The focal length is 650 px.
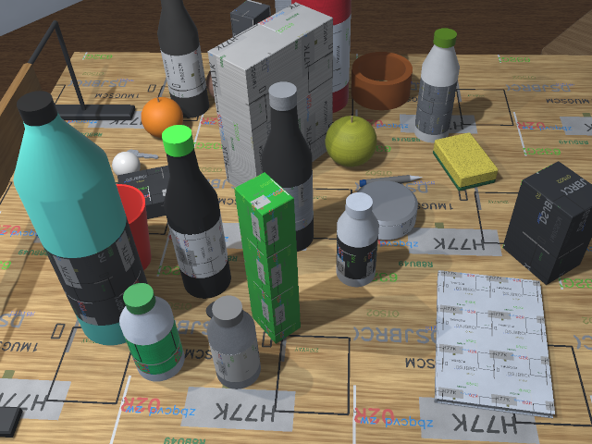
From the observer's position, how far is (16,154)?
818 mm

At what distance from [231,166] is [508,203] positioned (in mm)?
385

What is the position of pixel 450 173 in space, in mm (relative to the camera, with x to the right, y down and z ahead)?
(220, -69, 919)

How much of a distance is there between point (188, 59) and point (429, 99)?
0.36 meters

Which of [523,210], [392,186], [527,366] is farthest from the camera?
[392,186]

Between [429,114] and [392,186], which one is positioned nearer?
[392,186]

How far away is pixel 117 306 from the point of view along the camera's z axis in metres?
0.71

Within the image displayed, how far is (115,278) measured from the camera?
67.9 cm

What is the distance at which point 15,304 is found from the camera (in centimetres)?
79.7

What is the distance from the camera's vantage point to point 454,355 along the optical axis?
0.71 metres

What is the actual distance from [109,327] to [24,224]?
26.2 centimetres

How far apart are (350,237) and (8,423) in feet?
1.36

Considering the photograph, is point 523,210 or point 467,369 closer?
point 467,369

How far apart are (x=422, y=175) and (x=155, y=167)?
0.38 meters

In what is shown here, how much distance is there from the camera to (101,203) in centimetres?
61.4

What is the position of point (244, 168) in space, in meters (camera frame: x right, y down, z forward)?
(-0.070, -0.073, 0.883)

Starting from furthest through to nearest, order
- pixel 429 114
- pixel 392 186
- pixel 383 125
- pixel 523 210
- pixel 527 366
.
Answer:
1. pixel 383 125
2. pixel 429 114
3. pixel 392 186
4. pixel 523 210
5. pixel 527 366

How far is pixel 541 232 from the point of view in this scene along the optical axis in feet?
2.48

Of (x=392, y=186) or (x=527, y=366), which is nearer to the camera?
(x=527, y=366)

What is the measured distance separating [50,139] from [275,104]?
23.7cm

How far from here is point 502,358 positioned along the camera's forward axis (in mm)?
710

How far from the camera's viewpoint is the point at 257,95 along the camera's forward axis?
31.19 inches

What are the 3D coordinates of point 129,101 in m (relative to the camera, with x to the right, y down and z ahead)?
(-0.279, -0.203, 1.088)
